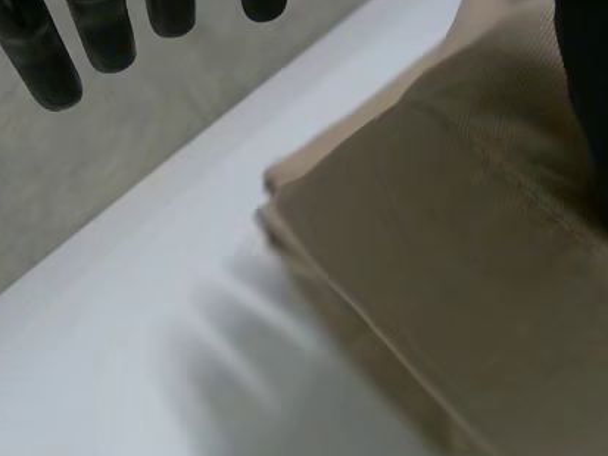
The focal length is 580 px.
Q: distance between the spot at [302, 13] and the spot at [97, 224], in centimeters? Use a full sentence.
A straight line from the spot at [302, 13] to the spot at [97, 224] would be 33.4 centimeters long.

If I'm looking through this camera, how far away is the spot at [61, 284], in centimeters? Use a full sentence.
The distance from the camera to the spot at [61, 284] is 46.1 centimeters.

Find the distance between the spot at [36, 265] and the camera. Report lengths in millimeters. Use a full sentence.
In camera coordinates, the spot at [36, 265] has a depth of 572 millimeters.

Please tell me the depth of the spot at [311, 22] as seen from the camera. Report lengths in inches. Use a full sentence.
The depth of the spot at [311, 22] is 26.6 inches.

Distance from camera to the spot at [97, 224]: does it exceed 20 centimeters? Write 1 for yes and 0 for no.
1

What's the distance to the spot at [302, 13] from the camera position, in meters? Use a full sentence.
In camera coordinates, the spot at [302, 13] has a depth of 0.669 meters.

